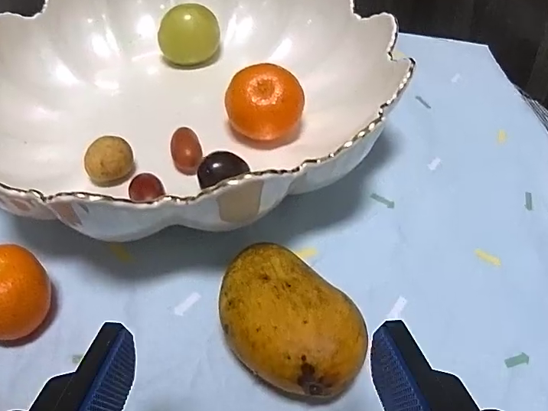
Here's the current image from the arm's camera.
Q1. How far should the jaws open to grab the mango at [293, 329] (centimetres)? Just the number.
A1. 5

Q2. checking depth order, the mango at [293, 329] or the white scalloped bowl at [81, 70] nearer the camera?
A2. mango

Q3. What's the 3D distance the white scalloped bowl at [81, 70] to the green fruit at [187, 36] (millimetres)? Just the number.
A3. 87

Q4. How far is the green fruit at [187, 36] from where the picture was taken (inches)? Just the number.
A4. 13

